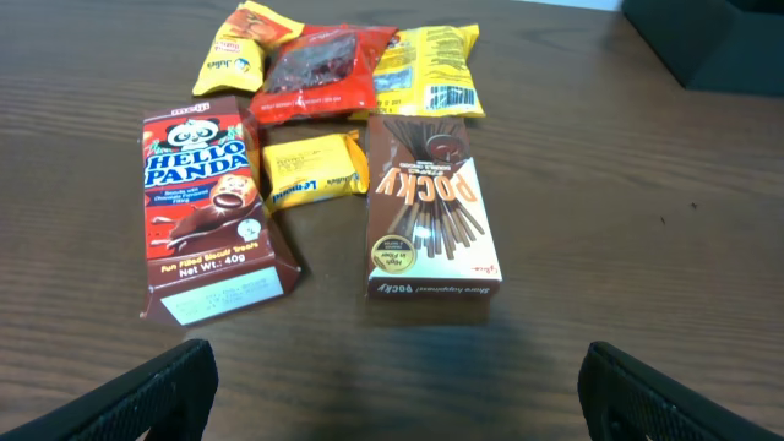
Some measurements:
Judging from the image, the yellow packet seen at (x=316, y=165) is about 6 centimetres long.
